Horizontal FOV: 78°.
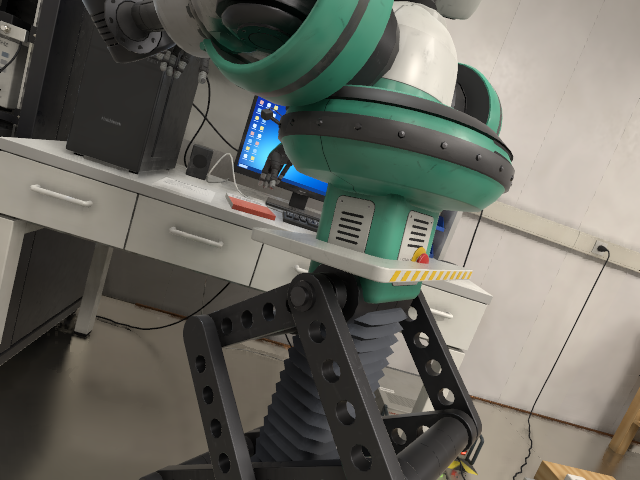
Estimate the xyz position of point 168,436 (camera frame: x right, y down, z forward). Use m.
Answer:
(-0.509, 0.660, 1.319)

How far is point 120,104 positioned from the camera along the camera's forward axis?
976 mm

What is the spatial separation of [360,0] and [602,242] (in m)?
2.47

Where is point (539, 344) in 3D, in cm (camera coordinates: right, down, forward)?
(133.3, 63.4, 238.4)

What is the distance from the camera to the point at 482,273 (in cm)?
225.4

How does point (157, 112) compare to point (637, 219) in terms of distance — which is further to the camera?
point (637, 219)

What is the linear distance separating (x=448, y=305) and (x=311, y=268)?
70.0 centimetres

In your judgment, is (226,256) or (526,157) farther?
(526,157)

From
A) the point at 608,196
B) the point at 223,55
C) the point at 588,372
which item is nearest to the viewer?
the point at 223,55

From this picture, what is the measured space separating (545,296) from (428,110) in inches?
92.60

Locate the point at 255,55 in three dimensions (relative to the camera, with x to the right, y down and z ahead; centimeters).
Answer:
(-24.8, -70.9, 150.8)

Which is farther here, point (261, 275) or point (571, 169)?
point (571, 169)

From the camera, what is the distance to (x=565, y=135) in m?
2.13

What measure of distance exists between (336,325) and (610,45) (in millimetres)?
2483

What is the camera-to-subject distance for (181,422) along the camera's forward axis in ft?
4.59

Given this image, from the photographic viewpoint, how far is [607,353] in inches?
96.07

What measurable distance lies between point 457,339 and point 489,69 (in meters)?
1.55

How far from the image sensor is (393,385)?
1842mm

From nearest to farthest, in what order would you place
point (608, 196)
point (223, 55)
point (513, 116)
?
point (223, 55), point (513, 116), point (608, 196)

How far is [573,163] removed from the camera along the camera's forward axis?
2166 millimetres

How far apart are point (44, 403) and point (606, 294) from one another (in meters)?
2.83

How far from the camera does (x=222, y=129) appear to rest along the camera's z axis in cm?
159.6

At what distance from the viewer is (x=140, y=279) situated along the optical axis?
208.7cm
